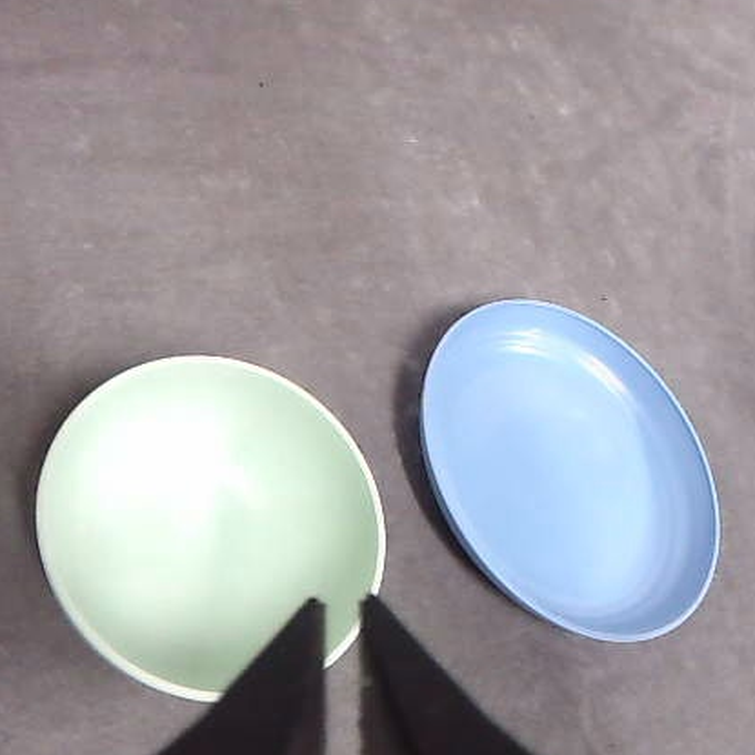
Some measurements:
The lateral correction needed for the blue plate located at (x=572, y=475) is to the right.
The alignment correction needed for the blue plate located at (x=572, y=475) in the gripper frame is 13cm right and 12cm down.
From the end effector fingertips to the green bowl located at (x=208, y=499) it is 25cm.
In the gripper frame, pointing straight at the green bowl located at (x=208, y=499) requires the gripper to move down.
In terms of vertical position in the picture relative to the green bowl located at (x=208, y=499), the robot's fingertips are further down.
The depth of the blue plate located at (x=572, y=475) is 48cm.
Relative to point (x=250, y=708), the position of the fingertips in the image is higher.
